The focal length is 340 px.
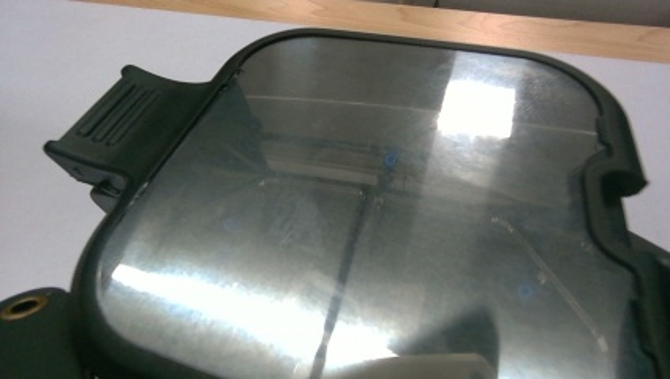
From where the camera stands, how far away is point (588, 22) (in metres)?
0.251

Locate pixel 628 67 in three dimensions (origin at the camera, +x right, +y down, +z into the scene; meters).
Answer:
(0.164, -0.068, 0.190)

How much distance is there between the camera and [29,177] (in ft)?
0.564

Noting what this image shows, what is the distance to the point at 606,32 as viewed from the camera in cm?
24.3

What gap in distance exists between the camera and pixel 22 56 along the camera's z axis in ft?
0.777

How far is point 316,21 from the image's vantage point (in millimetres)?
278

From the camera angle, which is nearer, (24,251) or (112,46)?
(24,251)

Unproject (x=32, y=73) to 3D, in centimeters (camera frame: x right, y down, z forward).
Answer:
(-19.8, -7.6, 22.4)

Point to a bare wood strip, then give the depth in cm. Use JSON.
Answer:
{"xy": [474, 27], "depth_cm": 25.8}

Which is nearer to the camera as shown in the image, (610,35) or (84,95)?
(84,95)

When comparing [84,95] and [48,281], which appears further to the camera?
[84,95]

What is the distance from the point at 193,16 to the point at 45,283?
20.5 cm

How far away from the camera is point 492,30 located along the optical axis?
0.831 feet

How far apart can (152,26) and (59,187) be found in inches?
5.72

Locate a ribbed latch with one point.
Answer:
(119, 119)

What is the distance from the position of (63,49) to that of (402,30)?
9.60 inches

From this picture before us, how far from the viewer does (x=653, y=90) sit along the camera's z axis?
0.178 m

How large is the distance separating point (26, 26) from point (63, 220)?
0.207 meters

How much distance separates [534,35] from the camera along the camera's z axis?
246 mm
